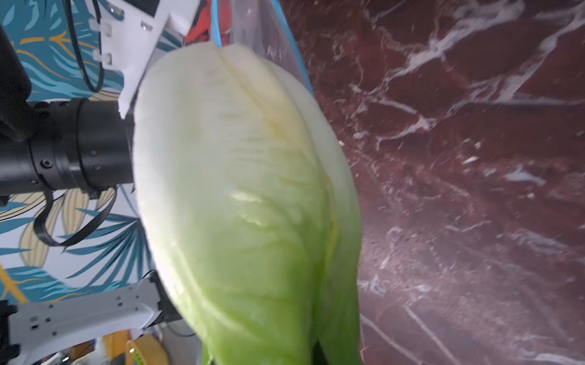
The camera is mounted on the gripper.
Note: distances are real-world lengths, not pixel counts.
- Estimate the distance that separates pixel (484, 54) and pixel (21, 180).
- About 38.0 cm
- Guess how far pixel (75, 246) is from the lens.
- About 62.2 cm
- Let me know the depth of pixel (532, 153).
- About 24.8 cm
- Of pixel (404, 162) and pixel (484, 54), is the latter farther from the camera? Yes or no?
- No
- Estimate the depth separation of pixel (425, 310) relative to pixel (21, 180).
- About 17.4 cm
